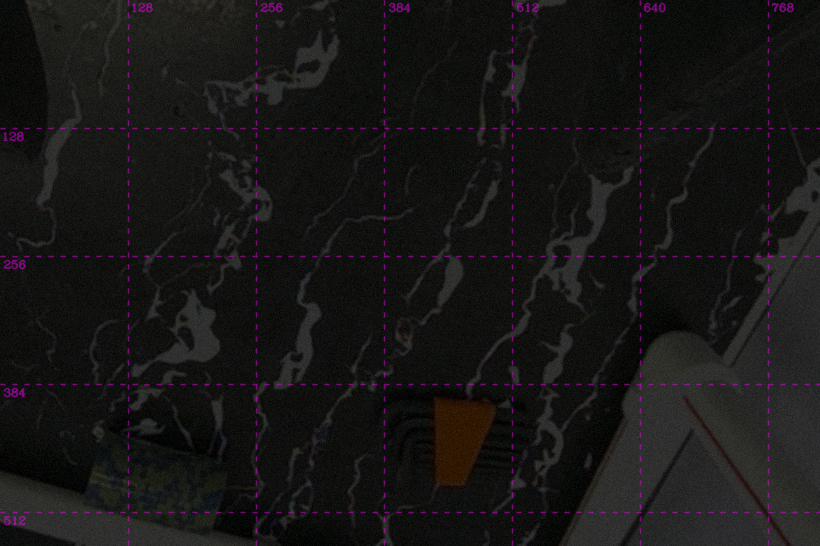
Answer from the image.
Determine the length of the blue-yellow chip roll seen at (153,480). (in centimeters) 6.7 centimeters.
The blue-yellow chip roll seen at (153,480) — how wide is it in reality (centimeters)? 3.8 centimeters.
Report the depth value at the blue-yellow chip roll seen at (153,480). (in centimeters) 45.2 centimeters.
